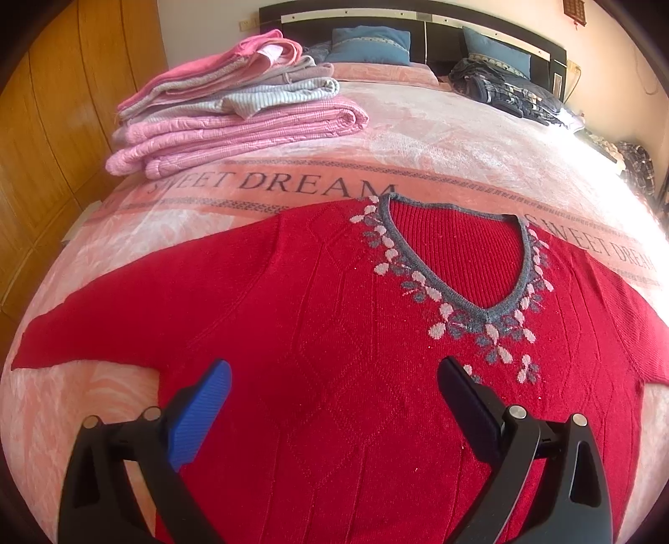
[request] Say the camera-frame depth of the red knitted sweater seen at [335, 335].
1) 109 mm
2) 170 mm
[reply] 2) 170 mm
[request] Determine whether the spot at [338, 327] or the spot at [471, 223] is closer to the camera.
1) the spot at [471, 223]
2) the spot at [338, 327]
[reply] 2) the spot at [338, 327]
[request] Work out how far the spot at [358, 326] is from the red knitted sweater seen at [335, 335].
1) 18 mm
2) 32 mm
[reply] 1) 18 mm
